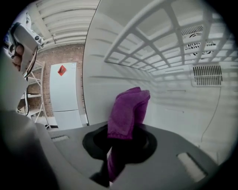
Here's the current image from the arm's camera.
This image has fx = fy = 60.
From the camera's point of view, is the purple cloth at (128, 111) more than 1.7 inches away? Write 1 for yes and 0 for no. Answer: 1
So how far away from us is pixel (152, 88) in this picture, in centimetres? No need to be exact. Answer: 17 centimetres
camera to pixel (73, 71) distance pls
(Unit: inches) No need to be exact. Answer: 28 inches
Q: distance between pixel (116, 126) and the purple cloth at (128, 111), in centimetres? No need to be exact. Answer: 3 centimetres
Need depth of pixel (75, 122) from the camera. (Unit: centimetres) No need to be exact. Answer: 75 centimetres
